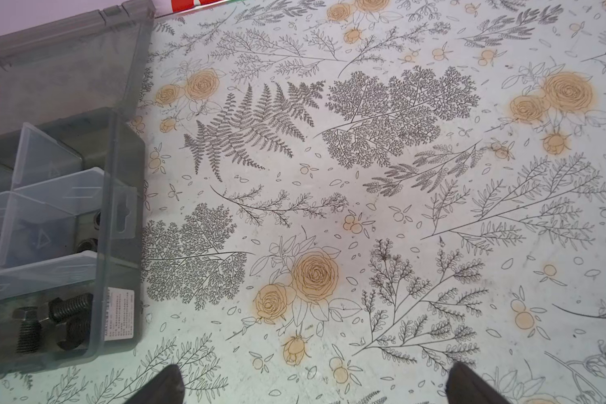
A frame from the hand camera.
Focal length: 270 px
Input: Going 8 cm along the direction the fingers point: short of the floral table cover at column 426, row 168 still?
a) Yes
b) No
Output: a) Yes
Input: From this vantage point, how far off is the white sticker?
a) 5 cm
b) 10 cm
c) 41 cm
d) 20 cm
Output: d) 20 cm
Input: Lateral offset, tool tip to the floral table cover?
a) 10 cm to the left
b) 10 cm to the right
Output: b) 10 cm to the right
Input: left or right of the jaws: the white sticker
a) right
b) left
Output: b) left
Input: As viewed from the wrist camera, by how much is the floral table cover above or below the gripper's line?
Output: 2 cm up
